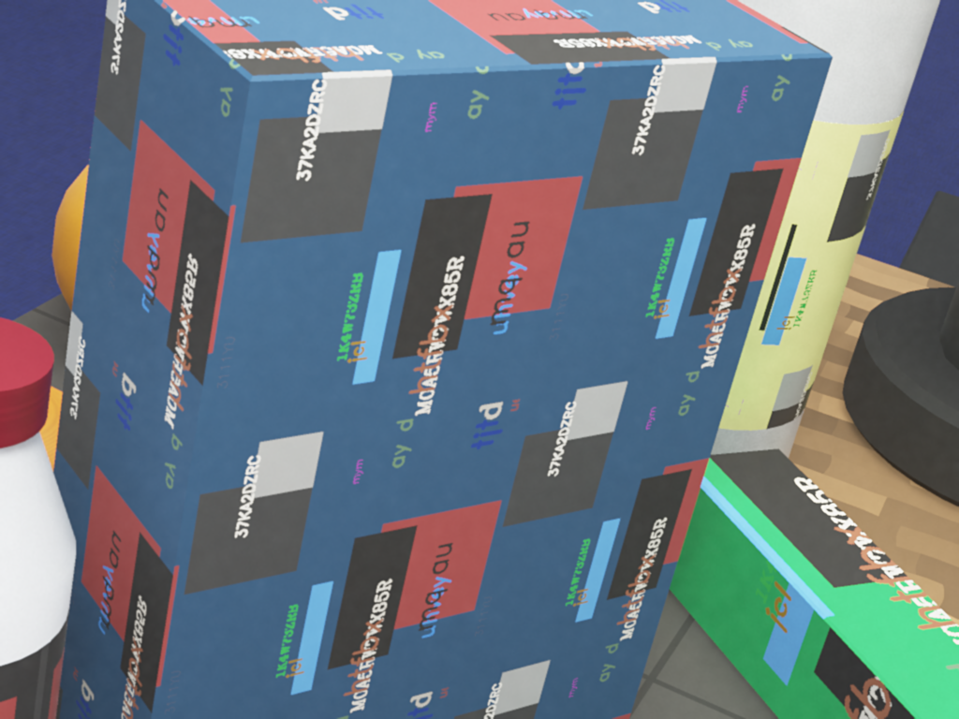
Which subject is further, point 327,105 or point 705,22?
point 705,22

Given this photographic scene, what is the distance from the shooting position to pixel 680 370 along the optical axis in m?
0.46

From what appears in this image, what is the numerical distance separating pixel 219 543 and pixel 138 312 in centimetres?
5.2

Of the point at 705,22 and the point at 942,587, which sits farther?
the point at 942,587

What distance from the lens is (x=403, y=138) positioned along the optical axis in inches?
14.78

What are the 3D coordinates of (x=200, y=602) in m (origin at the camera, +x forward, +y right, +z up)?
(0.409, -0.060, -0.052)

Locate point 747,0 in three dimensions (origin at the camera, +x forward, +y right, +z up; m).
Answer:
(0.564, 0.080, 0.107)

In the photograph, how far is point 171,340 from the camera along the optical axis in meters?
0.39

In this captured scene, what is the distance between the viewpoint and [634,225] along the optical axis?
0.43 m

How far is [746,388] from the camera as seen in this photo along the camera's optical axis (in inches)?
24.27

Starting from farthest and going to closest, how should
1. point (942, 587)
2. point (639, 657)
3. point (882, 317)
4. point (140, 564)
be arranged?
point (882, 317)
point (942, 587)
point (639, 657)
point (140, 564)

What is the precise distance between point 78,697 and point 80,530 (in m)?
0.04

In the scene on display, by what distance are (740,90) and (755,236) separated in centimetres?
4.3

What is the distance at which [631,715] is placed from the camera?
54.6cm

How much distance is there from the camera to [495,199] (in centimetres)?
39.8

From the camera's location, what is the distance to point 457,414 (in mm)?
425

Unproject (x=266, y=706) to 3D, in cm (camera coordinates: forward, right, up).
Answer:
(43.9, -4.9, -8.0)

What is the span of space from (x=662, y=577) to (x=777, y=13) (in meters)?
0.17

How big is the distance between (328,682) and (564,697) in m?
0.08

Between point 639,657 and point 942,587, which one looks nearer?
point 639,657

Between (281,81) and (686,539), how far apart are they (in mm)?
285

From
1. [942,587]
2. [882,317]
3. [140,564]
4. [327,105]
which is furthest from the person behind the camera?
[882,317]

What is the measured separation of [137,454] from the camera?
408mm
